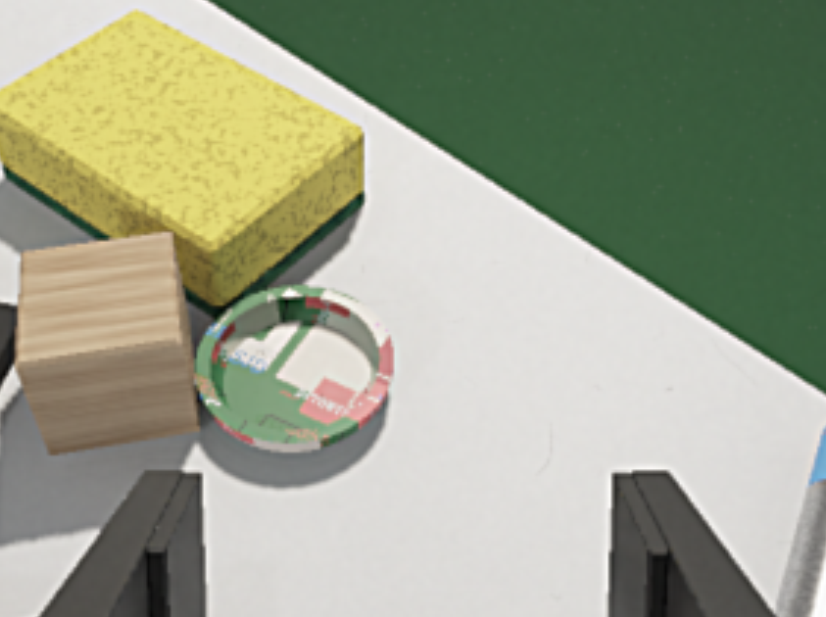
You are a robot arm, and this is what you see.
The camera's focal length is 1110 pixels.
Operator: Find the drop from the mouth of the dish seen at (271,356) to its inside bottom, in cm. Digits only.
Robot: 0.8
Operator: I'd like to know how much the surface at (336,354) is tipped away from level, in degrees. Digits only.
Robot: 0
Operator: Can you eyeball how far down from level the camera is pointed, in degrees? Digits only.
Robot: 49
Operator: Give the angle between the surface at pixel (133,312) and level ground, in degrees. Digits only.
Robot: 0
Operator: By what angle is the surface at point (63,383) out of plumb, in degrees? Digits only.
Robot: 0
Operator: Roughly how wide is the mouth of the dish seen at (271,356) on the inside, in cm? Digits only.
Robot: 4.6
